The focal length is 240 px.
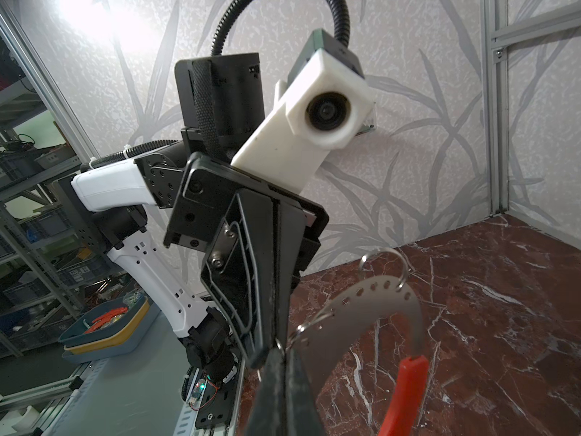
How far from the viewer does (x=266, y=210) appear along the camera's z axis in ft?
0.443

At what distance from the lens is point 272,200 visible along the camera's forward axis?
145mm

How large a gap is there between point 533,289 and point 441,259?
6.40 inches

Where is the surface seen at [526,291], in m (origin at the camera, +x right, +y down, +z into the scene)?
(0.428, 0.126, 0.463)

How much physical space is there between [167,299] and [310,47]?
0.444m

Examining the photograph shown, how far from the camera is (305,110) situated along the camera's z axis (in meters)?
0.114

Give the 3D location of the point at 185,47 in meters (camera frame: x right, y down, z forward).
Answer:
(-0.250, -0.379, 0.577)

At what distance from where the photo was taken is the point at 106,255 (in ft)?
1.287

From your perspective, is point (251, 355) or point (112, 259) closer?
point (251, 355)

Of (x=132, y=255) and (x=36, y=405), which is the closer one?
(x=132, y=255)

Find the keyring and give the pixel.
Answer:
[407, 267]

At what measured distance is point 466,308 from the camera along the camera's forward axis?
0.473m

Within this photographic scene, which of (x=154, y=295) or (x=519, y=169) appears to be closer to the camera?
(x=154, y=295)

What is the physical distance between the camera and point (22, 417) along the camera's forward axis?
1.942 feet

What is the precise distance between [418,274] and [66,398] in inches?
37.28

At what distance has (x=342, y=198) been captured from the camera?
0.727 meters

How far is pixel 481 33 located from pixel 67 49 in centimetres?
97.0

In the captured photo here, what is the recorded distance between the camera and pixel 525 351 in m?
0.385
